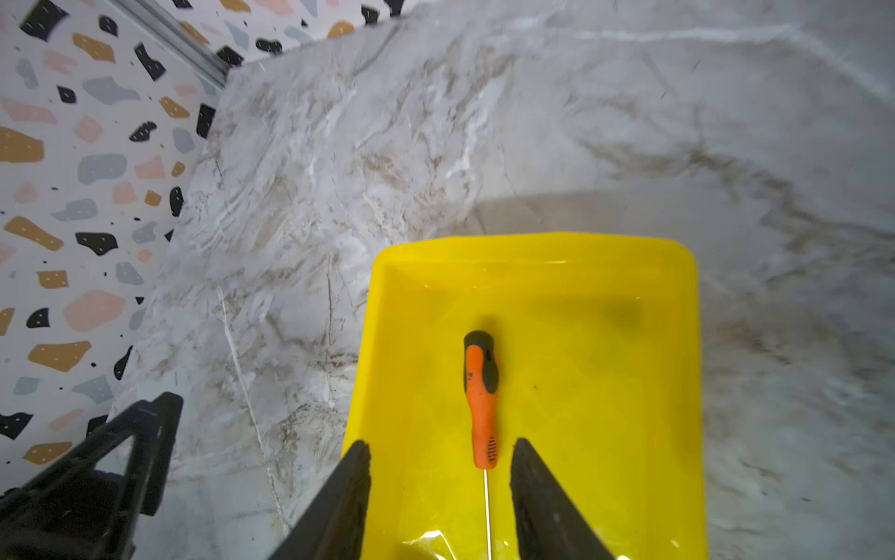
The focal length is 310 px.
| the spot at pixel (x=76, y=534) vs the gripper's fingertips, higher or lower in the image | Lower. |
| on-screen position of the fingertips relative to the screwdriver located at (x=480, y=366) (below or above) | Below. |
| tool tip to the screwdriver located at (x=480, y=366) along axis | 0.108 metres. |
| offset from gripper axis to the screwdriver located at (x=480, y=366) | Right by 0.026 metres and down by 0.061 metres. |
